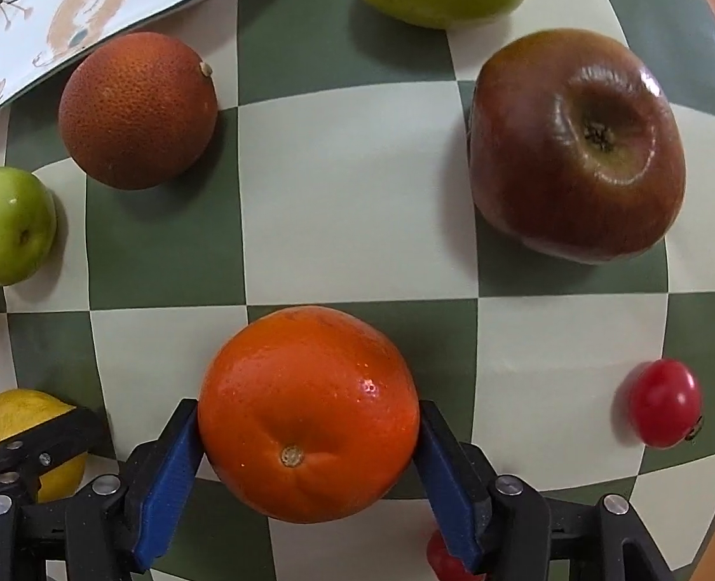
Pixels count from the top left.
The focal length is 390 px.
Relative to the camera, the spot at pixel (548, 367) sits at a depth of 12.2 cm.
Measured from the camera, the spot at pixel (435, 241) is 12.4 cm away.
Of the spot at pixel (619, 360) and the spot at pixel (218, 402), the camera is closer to the spot at pixel (218, 402).
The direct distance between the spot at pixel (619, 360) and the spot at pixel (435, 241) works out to 8.1 cm.
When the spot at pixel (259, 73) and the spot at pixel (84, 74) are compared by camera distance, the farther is the spot at pixel (259, 73).
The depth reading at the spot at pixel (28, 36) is 13.3 cm.
